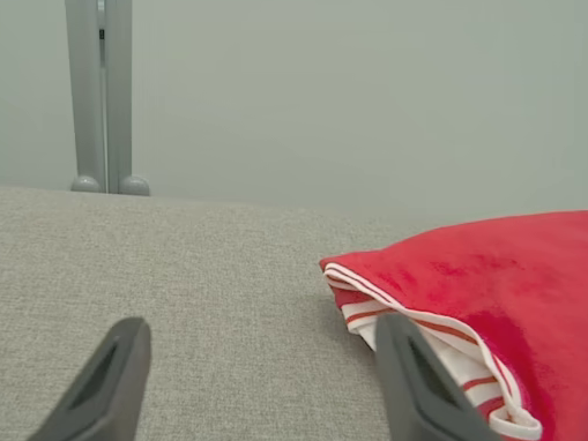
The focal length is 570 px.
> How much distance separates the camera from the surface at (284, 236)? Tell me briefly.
From where the picture was taken, the surface at (284, 236) is about 40.3 cm away.
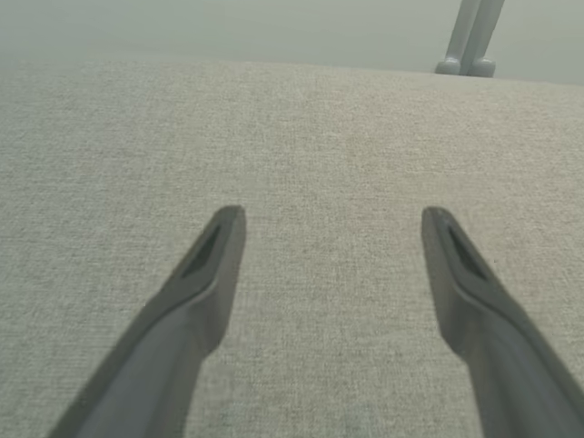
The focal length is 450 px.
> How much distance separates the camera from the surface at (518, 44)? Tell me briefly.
From where the picture was taken, the surface at (518, 44) is about 61.9 cm away.
